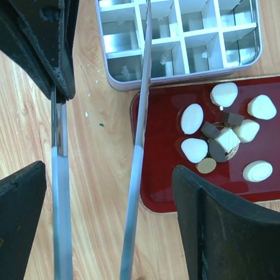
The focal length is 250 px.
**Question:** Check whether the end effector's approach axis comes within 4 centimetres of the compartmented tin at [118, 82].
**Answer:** no

